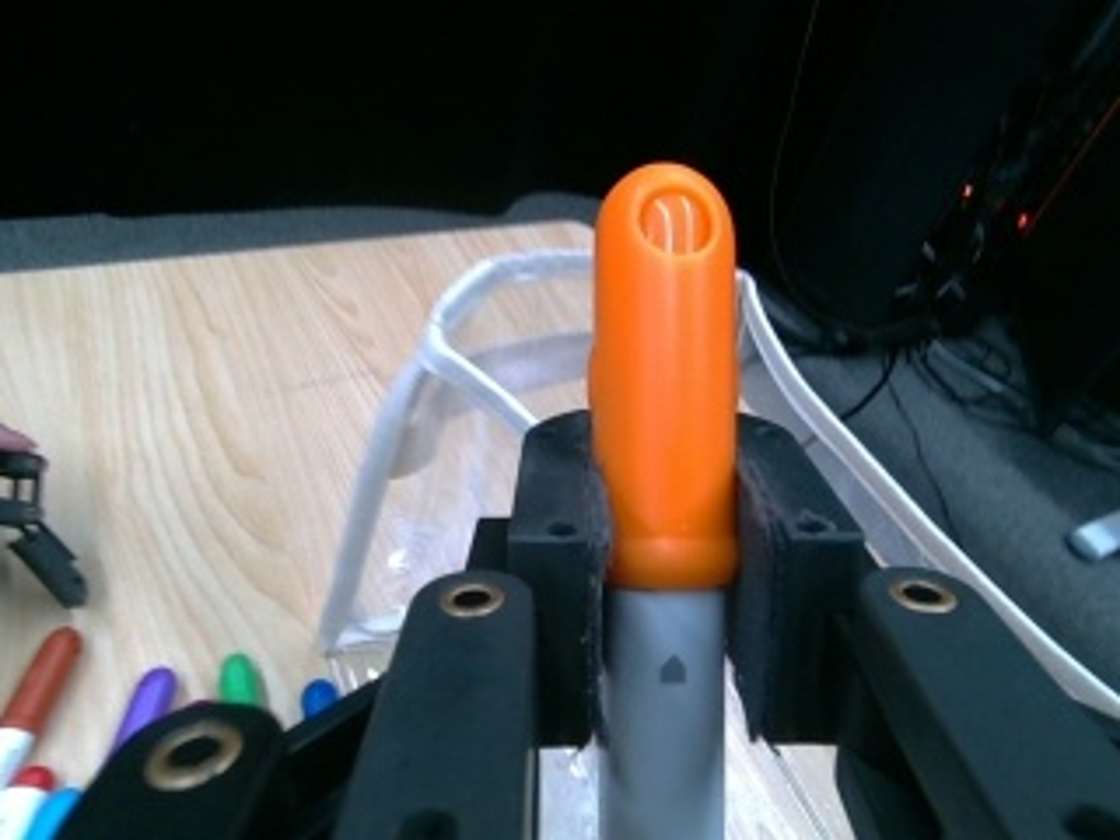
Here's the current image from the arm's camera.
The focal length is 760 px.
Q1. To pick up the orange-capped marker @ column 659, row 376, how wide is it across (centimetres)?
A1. 1.8

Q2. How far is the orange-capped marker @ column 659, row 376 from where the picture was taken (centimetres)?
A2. 8.8

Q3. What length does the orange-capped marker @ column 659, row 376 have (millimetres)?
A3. 49

